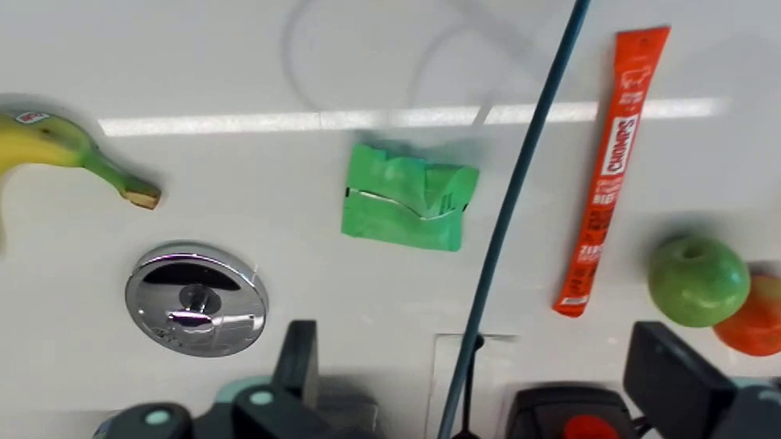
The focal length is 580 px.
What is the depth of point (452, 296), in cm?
53.1
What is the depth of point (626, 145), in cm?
42.1
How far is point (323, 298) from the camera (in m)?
0.54
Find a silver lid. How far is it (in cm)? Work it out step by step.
Location: (197, 301)
Edge pixels: (135, 269), (261, 332)
Size in the image = sqrt((261 - 135)^2 + (332 - 269)^2) = 141 px
Physical size ≈ 12.6 cm
Depth = focal length * physical size / size in the image = 580 * 12.6 / 141 = 51.8 cm
